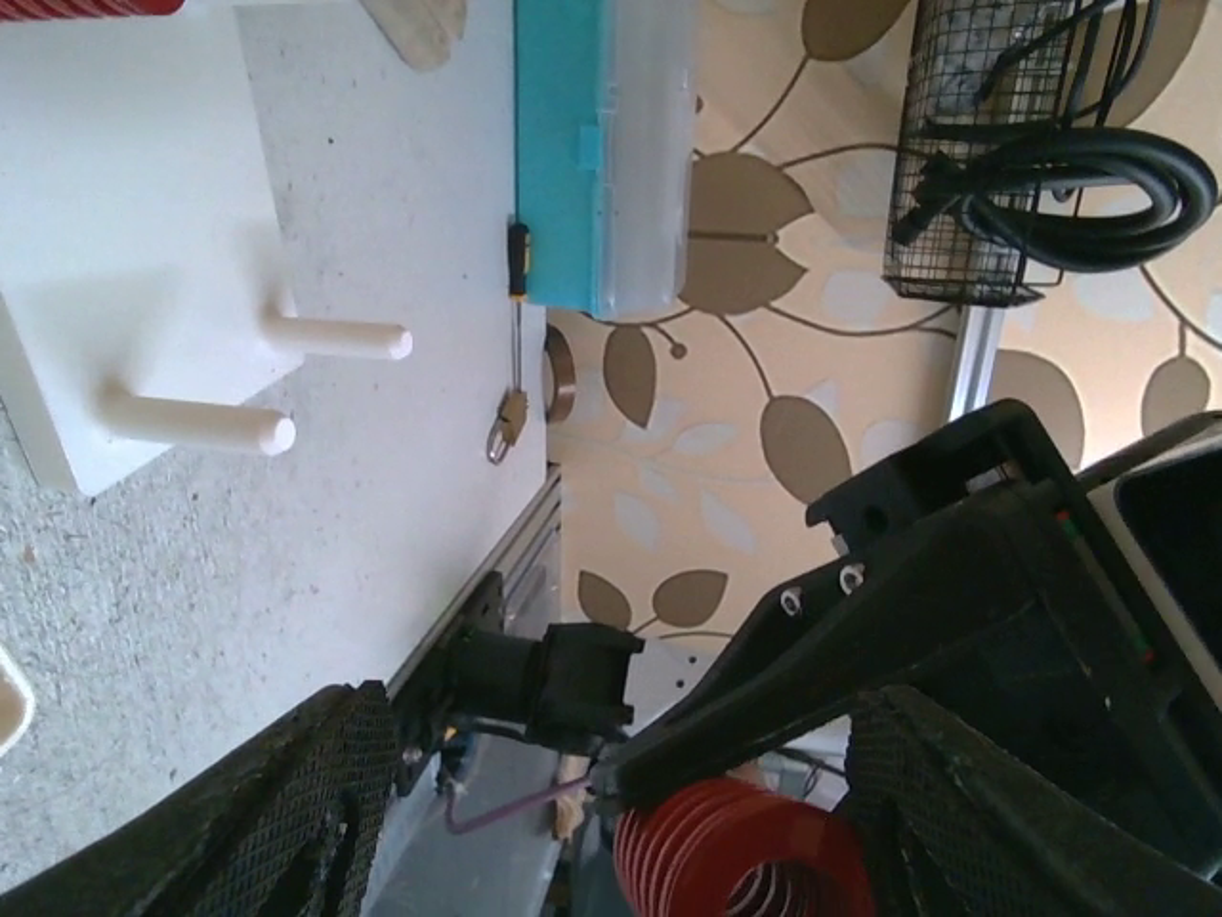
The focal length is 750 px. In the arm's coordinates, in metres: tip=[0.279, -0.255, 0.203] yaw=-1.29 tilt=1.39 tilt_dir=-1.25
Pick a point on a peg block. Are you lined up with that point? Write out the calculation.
Peg block: pixel (96, 287)
Spot straight below the gripper: left of the image
Gap right in the image ≈ 0.118 m
Gap up in the image ≈ 0.033 m
Image right, in the arm's axes = (cos(yaw), sin(yaw)) = (cos(-1.29), sin(-1.29)) = (0.277, -0.961)
Image up, in the arm's axes = (-sin(yaw), cos(yaw)) = (0.961, 0.277)
Move = gap right × image right + gap up × image up = 0.118 × (0.277, -0.961) + 0.033 × (0.961, 0.277) = (0.064, -0.104) m
Goal = tip + move = (0.279, -0.255) + (0.064, -0.104) = (0.343, -0.359) m
Length of the move = √(0.064² + (-0.104)²) = 0.122 m
Lined up (within 0.02 m)? 0.122 ≥ 0.02, so no
